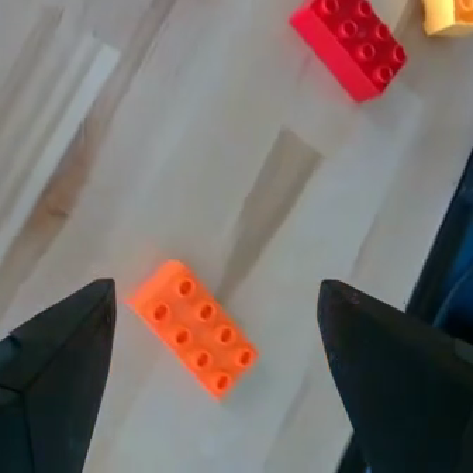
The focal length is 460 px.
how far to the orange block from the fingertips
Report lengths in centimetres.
10.8 centimeters.

